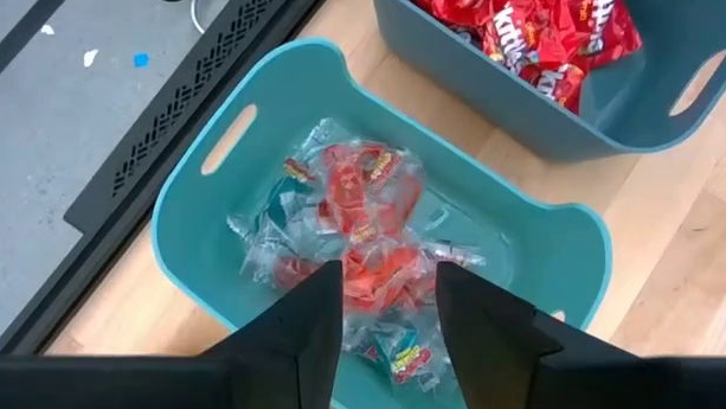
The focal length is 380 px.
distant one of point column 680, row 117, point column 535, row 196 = point column 535, row 196
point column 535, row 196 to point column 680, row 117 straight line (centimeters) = 8.9
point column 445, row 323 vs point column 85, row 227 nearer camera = point column 445, row 323
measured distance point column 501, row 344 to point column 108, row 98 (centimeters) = 143.6
